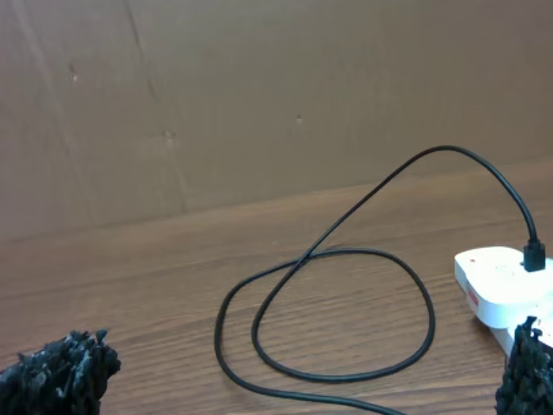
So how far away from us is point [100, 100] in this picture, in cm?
Looks like 59.5 cm.
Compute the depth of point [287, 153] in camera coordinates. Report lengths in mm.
620 mm from the camera.
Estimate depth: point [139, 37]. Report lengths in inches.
It's 22.0 in away.
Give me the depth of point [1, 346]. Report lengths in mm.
439 mm.
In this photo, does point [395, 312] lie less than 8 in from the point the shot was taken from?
No
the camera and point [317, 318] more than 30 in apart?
No
